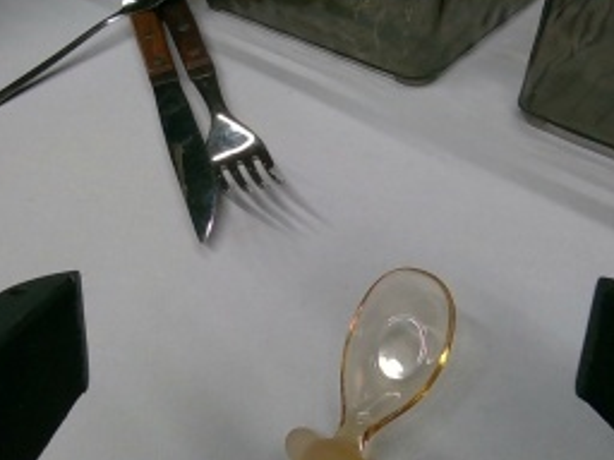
Farther one, the amber spoon near (387,360) or the surface at (171,228)?

surface at (171,228)

Range to the surface at (73,430) (centimetres)? Digits only.

13.8

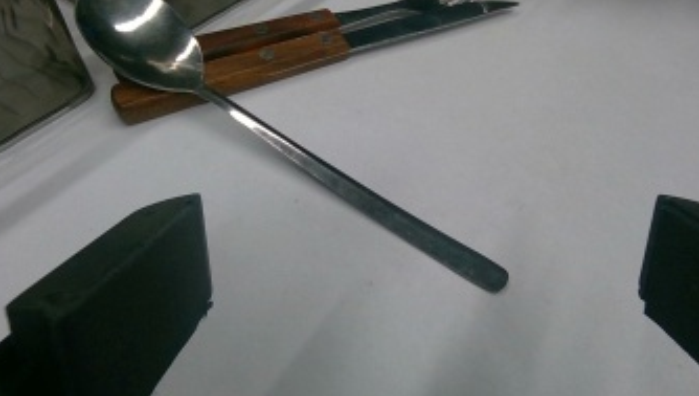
Farther one, the metal spoon near (337,185) or the surface at (381,392)?

metal spoon near (337,185)

Range to the surface at (291,367) (centimetres)? Digits only.

12.7

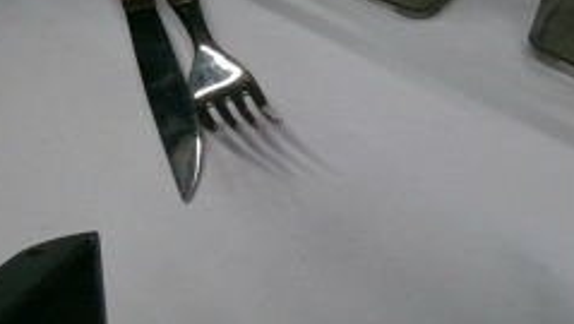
Farther one, the surface at (433,6) or the surface at (166,262)?

surface at (433,6)

Range to the knife blade near (166,104) (centimetres)? Digits only.

18.1

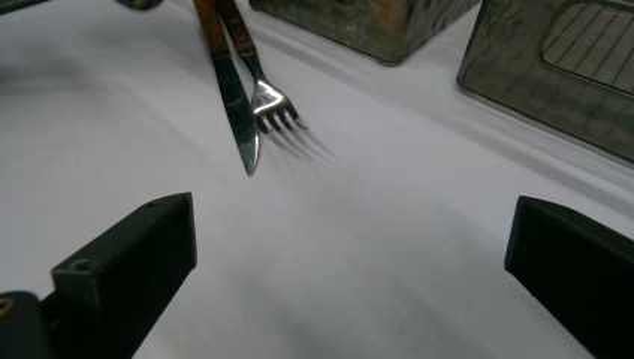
Farther one, the surface at (268,308) or the fork near (272,105)?

fork near (272,105)

Range to the surface at (485,181) (centimetres)? Digits only.

15.2

